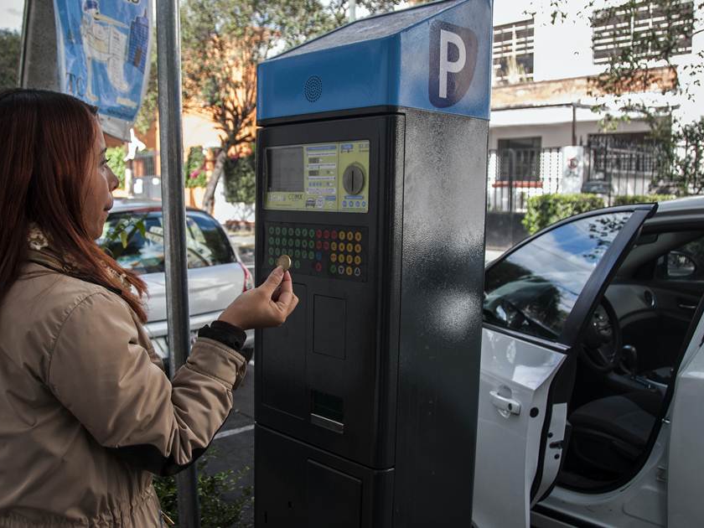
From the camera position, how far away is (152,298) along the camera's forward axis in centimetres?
501

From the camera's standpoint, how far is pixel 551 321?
2.98 metres

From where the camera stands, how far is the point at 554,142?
21.0 meters

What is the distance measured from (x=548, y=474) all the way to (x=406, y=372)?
96cm

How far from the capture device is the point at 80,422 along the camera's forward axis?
1.31m

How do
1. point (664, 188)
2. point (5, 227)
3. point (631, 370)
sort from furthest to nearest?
point (664, 188) > point (631, 370) > point (5, 227)

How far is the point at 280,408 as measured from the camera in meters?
2.30

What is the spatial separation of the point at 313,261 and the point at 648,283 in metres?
2.42

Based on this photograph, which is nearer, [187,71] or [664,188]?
[664,188]

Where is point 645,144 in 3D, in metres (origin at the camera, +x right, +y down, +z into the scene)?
(5.80, -2.36, 14.37)

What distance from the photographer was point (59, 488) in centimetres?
131

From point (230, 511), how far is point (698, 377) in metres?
1.76

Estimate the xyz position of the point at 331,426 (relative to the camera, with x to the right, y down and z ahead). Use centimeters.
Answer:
(-6, 48, 213)

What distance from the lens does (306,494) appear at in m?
2.25

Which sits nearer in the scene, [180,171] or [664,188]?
[180,171]

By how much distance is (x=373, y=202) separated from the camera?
1.96 metres

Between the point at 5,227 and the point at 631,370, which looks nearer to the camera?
the point at 5,227

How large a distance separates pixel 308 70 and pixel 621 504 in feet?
6.01

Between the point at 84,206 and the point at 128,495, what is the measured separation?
57cm

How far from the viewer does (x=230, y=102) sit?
59.2 feet

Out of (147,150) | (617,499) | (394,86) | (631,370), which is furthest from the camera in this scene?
(147,150)

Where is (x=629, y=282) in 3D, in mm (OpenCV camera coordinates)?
(1479, 96, 3874)

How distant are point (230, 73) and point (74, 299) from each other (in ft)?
55.5
